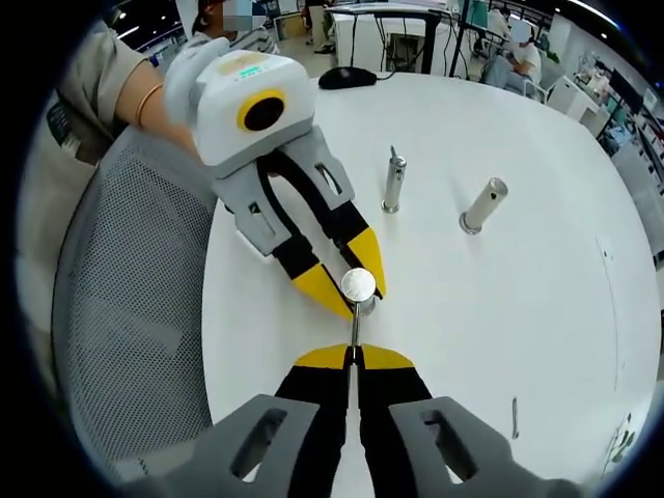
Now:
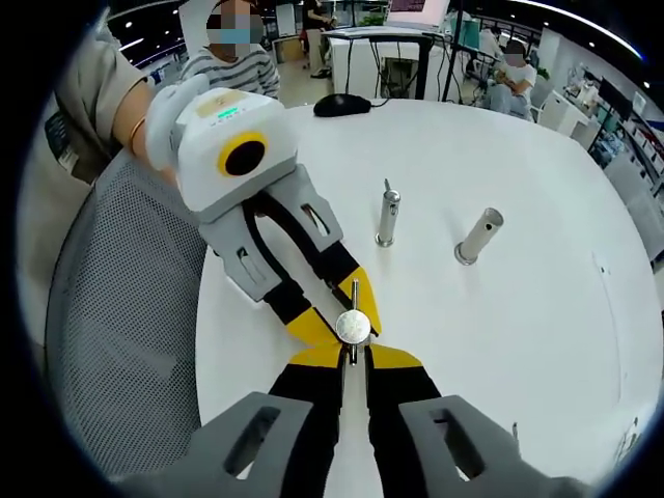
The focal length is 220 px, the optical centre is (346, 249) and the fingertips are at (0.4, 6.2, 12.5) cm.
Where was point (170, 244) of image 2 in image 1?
[175, 217]
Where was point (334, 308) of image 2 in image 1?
[341, 266]
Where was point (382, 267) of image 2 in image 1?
[388, 231]
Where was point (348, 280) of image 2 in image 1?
[356, 240]
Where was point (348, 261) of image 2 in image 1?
[357, 221]
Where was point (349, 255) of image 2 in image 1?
[359, 215]
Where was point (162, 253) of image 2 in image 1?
[166, 227]
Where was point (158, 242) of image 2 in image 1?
[162, 216]
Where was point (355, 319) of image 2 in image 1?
[361, 277]
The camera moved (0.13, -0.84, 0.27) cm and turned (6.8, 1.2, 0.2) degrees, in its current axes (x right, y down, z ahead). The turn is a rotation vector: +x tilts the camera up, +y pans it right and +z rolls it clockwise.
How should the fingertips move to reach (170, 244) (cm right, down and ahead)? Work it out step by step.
Same point in image 1: (175, 217)
Lens distortion: too large to triangulate
Depth by eye ≈ 19.2 cm
Right of the camera ≈ -20.3 cm
Down from the camera ≈ -0.6 cm
Offset = (right, down, depth) − fingertips = (-20.3, -0.6, 19.2) − (0.4, 6.2, 12.5) = (-20.7, -6.8, 6.7) cm
Would closing now pinch that exact spot? no
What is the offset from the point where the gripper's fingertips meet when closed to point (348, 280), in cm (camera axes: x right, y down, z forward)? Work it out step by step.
Same point in image 1: (356, 240)
Lens distortion: small
Corrected for the turn = (356, 240) rotated by (-6.8, -1.2, -0.2) degrees = (351, 266)
Shift in y = 266 − 280 = -14 px
Pixels from centre = 266 − 249 = 17 px
Depth = (focal length × move down − pixels from centre × move ahead) ÷ shift = (220 × (-0.84) − 17 × 0.27) ÷ (-14) = (-184.8 − 4.59) ÷ (-14) = -189.39 ÷ (-14) = 13.5 cm
Right of the camera = (x − centre x) × depth ÷ focal length = (348 − 346) × 13.5 ÷ 220 = 0.1 cm
Down from the camera = (y − centre y) × depth ÷ focal length = (280 − 249) × 13.5 ÷ 220 = 1.9 cm
Offset = (right, down, depth) − fingertips = (0.1, 1.9, 13.5) − (0.4, 6.2, 12.5) = (-0.3, -4.3, 1.0) cm
Would closing now pinch that exact spot? no
